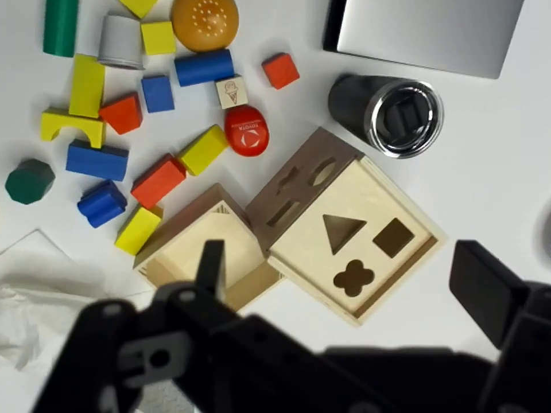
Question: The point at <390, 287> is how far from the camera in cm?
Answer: 47.2 cm

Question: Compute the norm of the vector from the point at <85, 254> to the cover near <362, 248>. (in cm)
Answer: 33.6 cm

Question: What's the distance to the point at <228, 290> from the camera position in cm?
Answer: 54.8 cm

